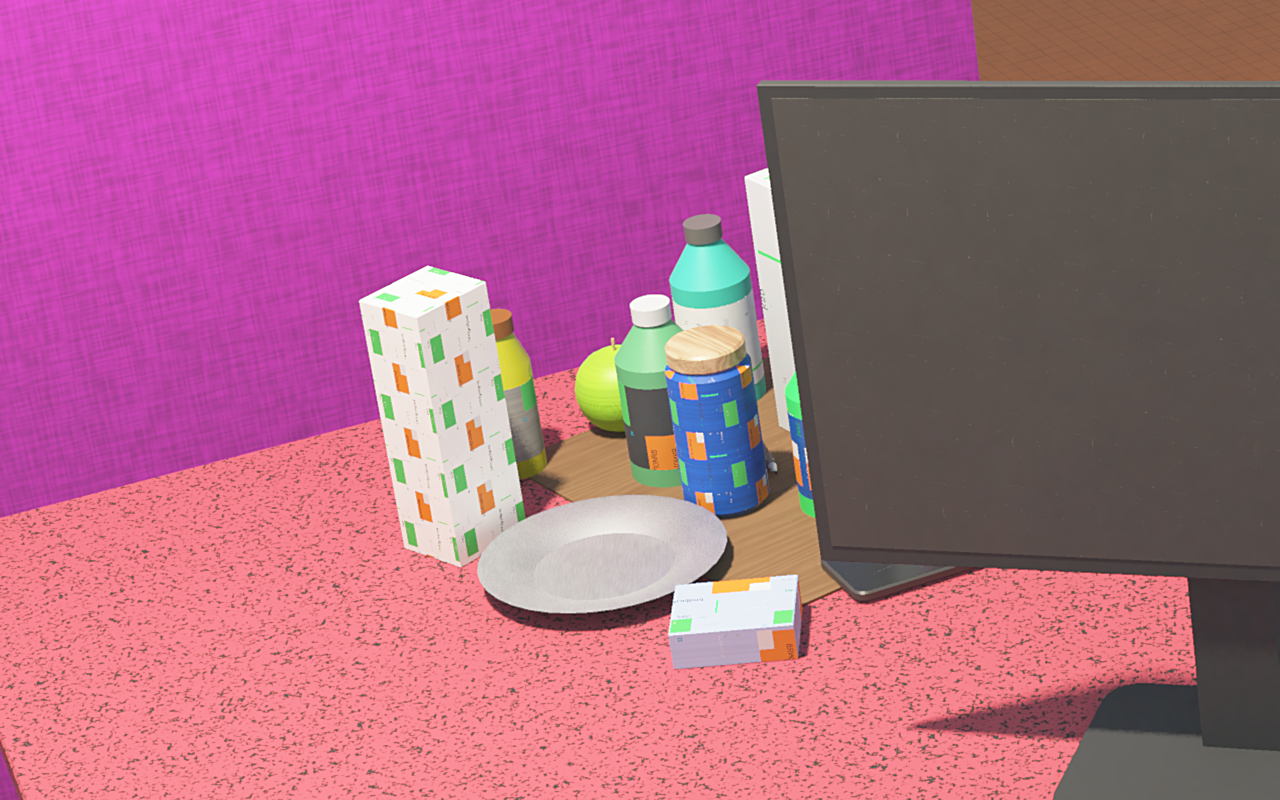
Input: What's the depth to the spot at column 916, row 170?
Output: Approximately 2.54 m.
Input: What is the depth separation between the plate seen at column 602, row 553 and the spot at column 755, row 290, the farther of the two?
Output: The spot at column 755, row 290 is 0.57 m farther back.
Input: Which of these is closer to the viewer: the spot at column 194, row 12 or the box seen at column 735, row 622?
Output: That would be the box seen at column 735, row 622.
